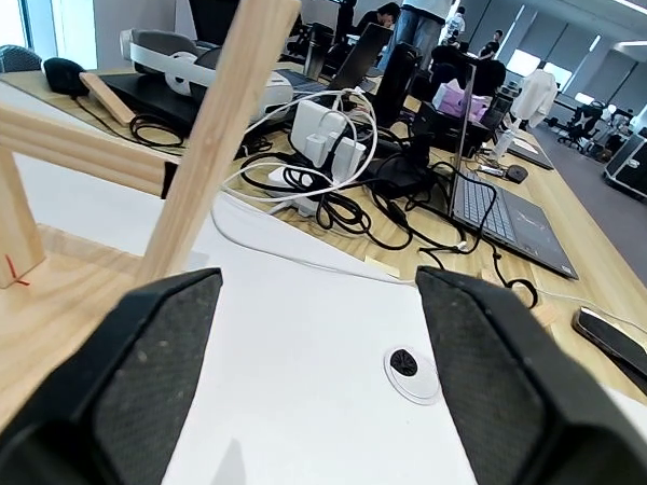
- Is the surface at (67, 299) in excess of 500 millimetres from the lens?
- No
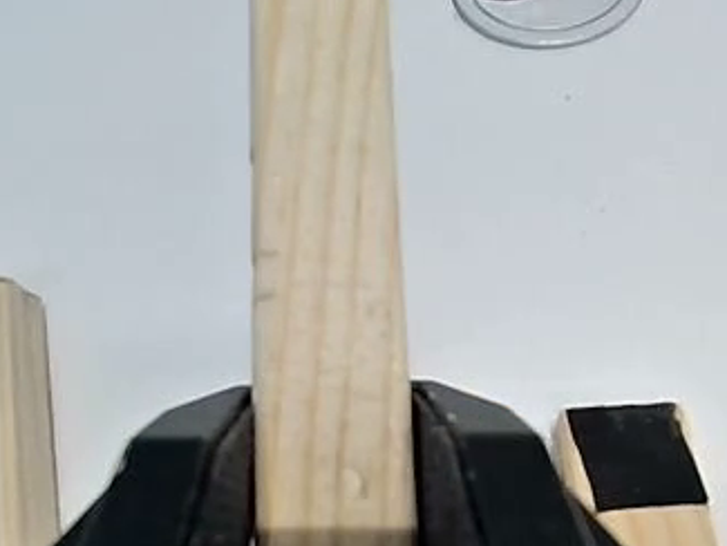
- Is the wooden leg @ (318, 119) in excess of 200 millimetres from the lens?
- No
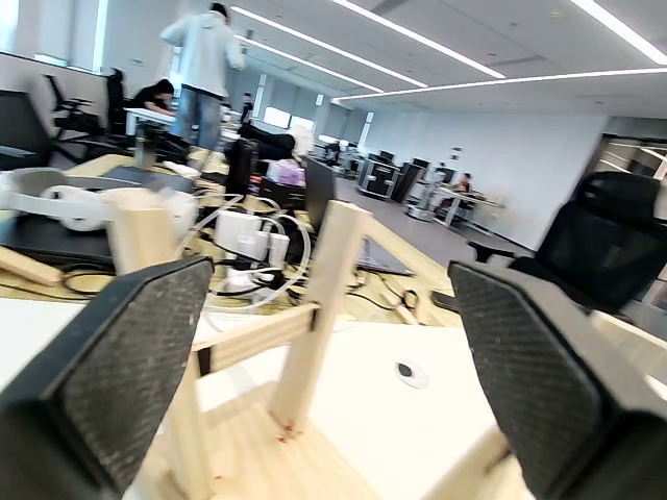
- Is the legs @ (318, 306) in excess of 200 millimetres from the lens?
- Yes
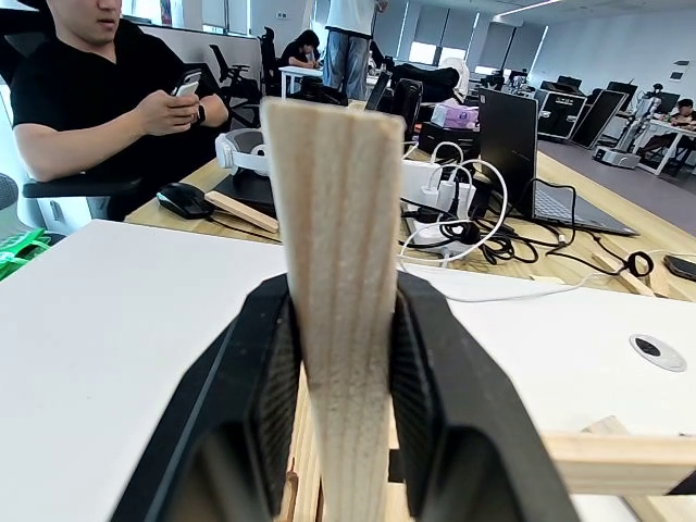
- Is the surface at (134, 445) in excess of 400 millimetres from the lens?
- No
